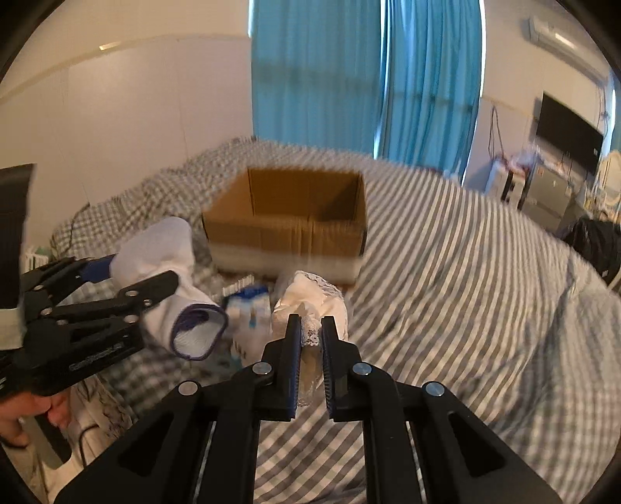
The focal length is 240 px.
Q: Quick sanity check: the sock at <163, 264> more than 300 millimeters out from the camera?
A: No.
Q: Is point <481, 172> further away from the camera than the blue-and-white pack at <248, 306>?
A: Yes.
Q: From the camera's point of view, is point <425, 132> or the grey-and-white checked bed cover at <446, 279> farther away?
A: Point <425, 132>.
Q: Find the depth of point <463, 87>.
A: It's about 134.8 centimeters away.
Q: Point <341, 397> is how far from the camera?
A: Roughly 6.5 centimeters.
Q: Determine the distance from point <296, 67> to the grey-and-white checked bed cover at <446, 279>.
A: Somewhere around 125.2 centimeters.
